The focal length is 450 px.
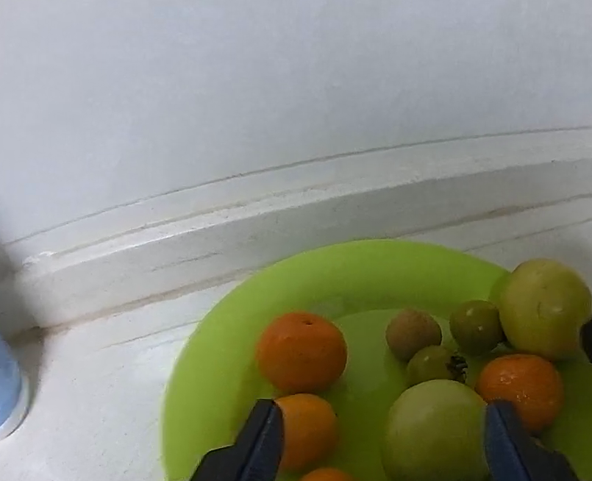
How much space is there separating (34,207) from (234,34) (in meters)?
0.15

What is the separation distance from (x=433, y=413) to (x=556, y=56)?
0.869 ft

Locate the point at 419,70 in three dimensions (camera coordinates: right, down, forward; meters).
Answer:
(0.071, -0.105, 0.255)

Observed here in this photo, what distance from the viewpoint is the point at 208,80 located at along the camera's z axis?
22.9cm

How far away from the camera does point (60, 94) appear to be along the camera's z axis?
0.21 meters

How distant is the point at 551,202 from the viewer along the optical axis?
33.5 cm

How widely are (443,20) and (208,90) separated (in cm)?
14.0

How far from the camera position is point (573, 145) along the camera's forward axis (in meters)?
0.32

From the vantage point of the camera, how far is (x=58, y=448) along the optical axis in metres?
0.21

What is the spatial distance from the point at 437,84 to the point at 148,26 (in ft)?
0.57

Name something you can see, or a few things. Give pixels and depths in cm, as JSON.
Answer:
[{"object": "small orange", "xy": [309, 432], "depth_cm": 17.4}]

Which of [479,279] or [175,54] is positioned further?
[479,279]

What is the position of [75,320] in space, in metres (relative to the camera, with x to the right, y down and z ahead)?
(-0.150, 0.048, 0.275)

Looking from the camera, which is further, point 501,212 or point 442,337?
point 501,212

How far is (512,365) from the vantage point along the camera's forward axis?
176mm

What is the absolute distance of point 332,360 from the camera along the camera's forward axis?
0.666ft

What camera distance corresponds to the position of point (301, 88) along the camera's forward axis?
24.6 centimetres

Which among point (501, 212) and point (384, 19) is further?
point (501, 212)
